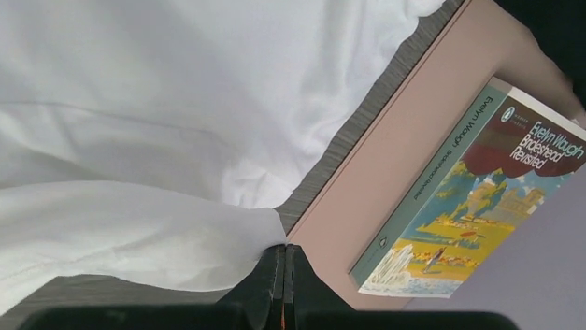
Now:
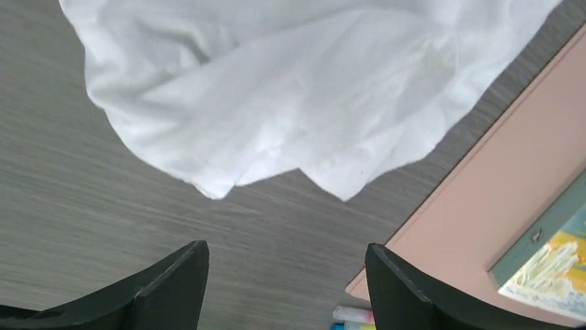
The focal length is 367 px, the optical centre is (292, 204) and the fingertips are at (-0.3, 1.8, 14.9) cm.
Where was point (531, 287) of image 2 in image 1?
[382, 283]
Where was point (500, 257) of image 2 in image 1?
[357, 261]
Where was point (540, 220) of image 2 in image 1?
[384, 228]
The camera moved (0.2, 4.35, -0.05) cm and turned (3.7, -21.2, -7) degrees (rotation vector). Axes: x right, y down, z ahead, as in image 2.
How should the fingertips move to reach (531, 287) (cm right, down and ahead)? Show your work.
In image 1: (382, 283)
Lens distortion: small
Corrected for the turn = (382, 283) rotated by (-3.7, 21.2, 7) degrees = (537, 347)
Disparity in y = 347 - 287 = 60 px
Pixels from centre = 347 - 204 = 143 px
Depth = (focal length * move down - pixels from centre * move ahead) / disparity = (367 * 4.35 - 143 * (-0.05)) / 60 = (1596.45 - (-7.15)) / 60 = 1603.6 / 60 = 26.7 cm
Right of the camera ~ 17.6 cm
Down from the camera ~ 6.1 cm
From the fingertips = (right, down, depth) - fingertips = (17.6, 6.1, 26.7) - (-0.3, 1.8, 14.9) = (17.9, 4.3, 11.8) cm
Between the fingers? no
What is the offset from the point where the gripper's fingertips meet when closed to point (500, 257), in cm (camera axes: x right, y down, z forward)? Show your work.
In image 1: (357, 261)
Lens distortion: small
Corrected for the turn = (357, 261) rotated by (-3.7, 21.2, 7) degrees = (506, 314)
Disparity in y = 314 - 257 = 57 px
Pixels from centre = 314 - 204 = 110 px
Depth = (focal length * move down - pixels from centre * move ahead) / disparity = (367 * 4.35 - 110 * (-0.05)) / 57 = (1596.45 - (-5.5)) / 57 = 1601.95 / 57 = 28.1 cm
Right of the camera ~ 16.1 cm
Down from the camera ~ 4.1 cm
From the fingertips = (right, down, depth) - fingertips = (16.1, 4.1, 28.1) - (-0.3, 1.8, 14.9) = (16.4, 2.3, 13.2) cm
Between the fingers? no
